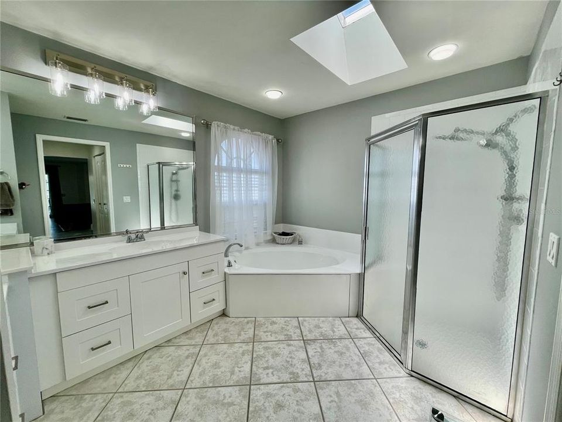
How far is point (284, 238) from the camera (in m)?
3.23
